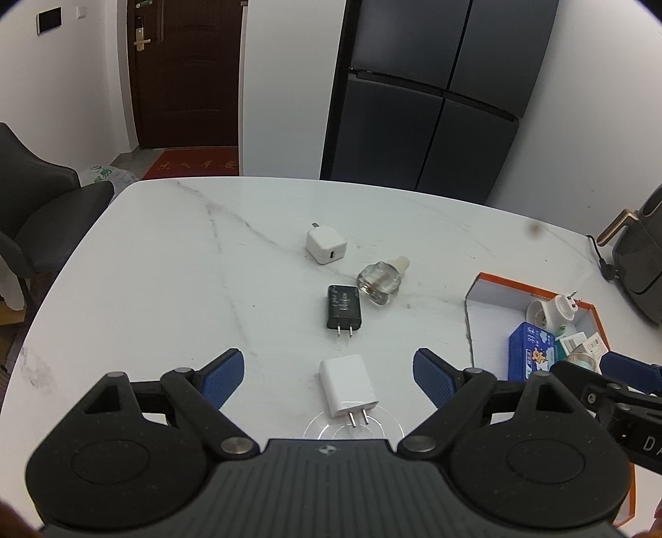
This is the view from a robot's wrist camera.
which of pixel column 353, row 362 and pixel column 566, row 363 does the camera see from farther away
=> pixel column 353, row 362
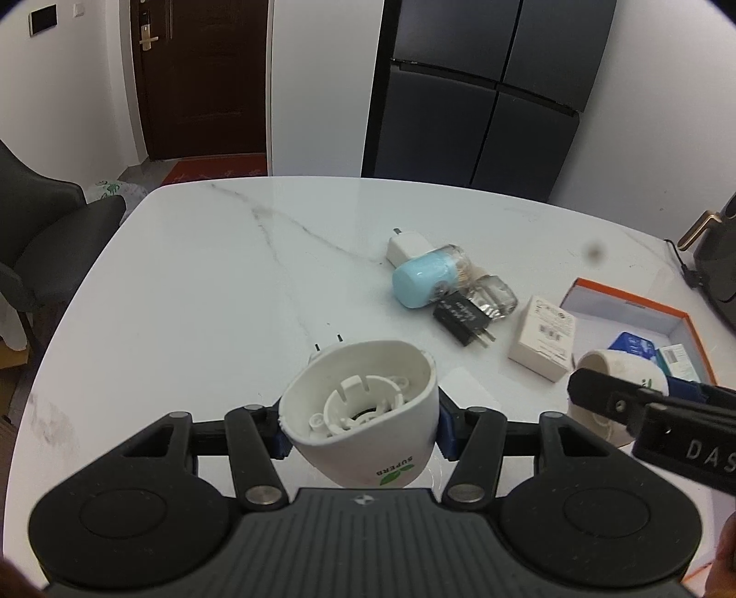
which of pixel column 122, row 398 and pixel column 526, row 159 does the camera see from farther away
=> pixel column 526, row 159
